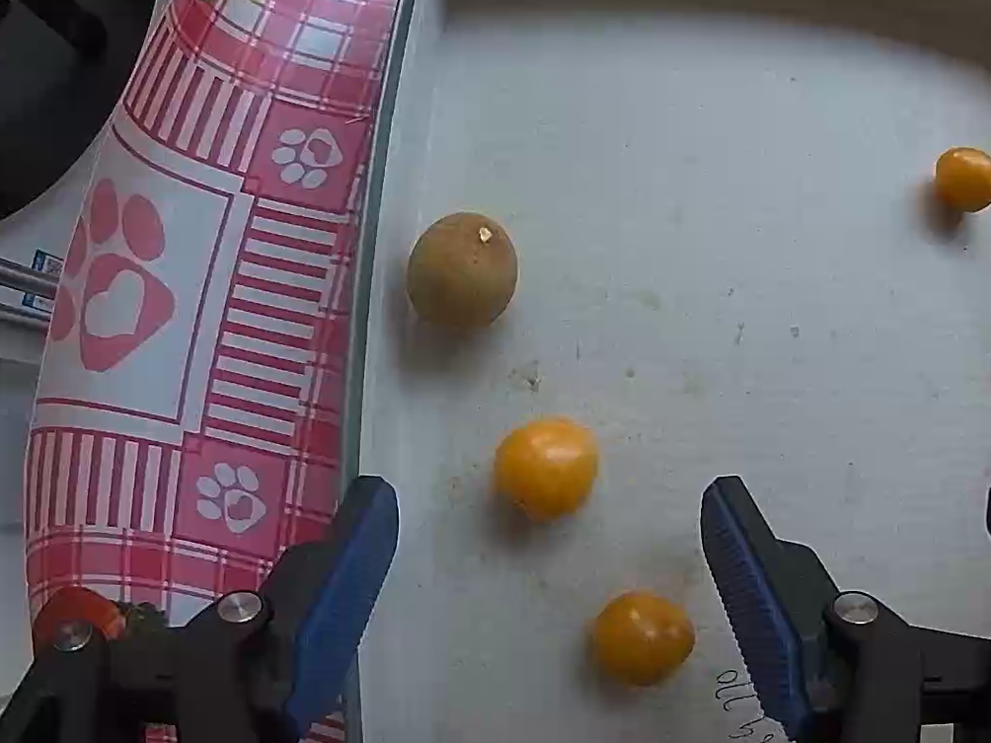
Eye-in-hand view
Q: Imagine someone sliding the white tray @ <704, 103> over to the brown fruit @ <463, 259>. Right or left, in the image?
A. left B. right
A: A
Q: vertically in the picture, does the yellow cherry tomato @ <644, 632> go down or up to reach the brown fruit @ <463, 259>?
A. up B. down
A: A
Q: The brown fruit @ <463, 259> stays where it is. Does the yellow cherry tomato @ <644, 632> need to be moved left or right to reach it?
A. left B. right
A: A
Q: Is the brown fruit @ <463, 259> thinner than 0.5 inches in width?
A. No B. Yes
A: A
